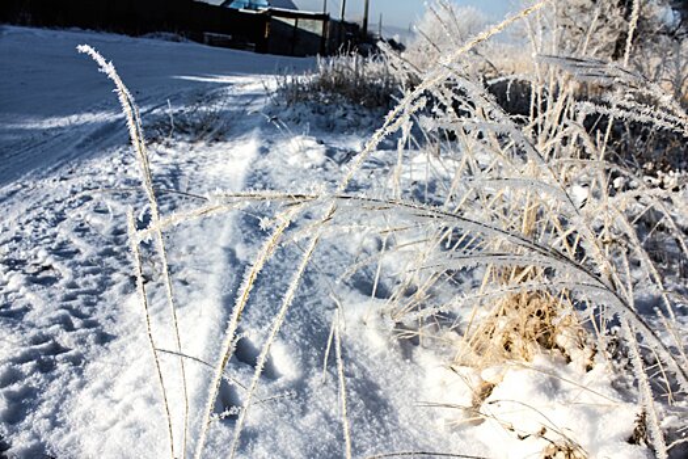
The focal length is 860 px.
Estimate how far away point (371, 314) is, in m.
1.656
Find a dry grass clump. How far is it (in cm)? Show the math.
Location: (524, 329)
Opposite edges: (458, 356), (577, 316)
Span in the image = √((577 − 458)² + (356 − 316)²) = 126 px
Real span ≈ 22.0 cm
Distance = focal length × real span ÷ span in the image = 860 × 22.0 ÷ 126 = 150.2 cm
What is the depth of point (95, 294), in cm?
171.7
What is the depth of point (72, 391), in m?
1.388
